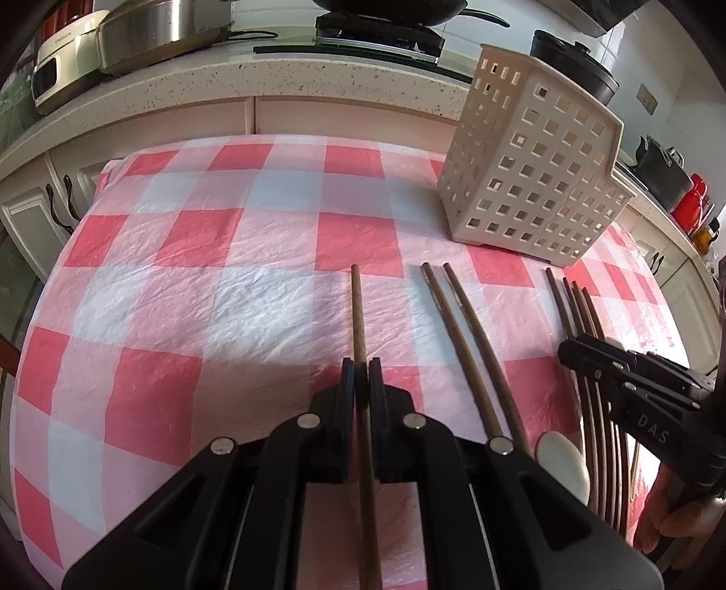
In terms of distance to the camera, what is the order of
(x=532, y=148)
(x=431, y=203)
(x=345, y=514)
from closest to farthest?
(x=345, y=514) < (x=532, y=148) < (x=431, y=203)

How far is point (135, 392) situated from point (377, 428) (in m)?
0.126

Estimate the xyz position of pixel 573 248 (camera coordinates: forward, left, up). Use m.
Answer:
(0.197, -0.190, 0.045)

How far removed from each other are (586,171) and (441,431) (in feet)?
0.637

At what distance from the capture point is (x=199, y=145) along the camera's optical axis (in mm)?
239

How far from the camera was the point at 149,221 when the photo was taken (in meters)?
0.169

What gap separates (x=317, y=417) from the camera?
0.075 metres

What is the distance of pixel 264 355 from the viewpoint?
0.434ft

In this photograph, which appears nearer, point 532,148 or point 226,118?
point 532,148

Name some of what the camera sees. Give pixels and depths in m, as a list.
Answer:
- white perforated utensil basket (531,182): 0.151 m
- kitchen counter (272,82): 0.197 m
- brown wooden chopstick (357,313): 0.152 m

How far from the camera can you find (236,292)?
150 mm

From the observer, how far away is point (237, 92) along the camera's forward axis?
0.199 meters

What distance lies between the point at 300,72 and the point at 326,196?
13.3cm

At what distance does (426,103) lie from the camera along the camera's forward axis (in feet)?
0.739

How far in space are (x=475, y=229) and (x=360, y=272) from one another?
9.4 cm

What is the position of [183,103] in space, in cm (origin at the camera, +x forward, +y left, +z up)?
(19.2, 18.5, 20.3)

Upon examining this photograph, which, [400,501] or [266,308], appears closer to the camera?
[400,501]

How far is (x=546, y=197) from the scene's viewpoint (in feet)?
0.521
